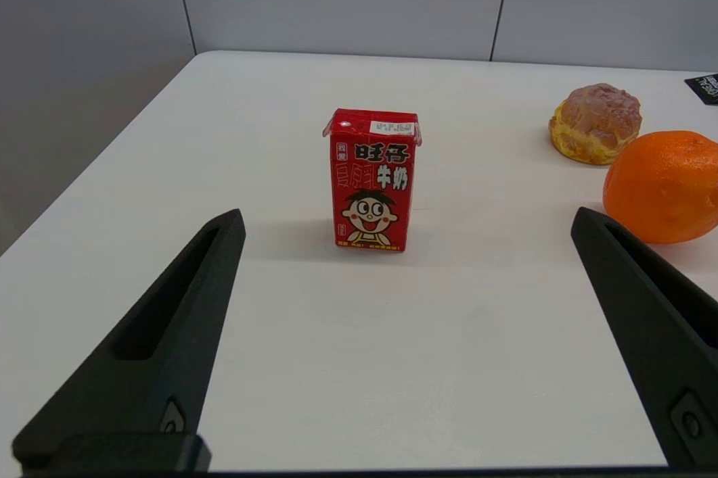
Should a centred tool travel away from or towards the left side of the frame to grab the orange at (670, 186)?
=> away from
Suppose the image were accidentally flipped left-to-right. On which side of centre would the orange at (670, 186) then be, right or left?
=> left
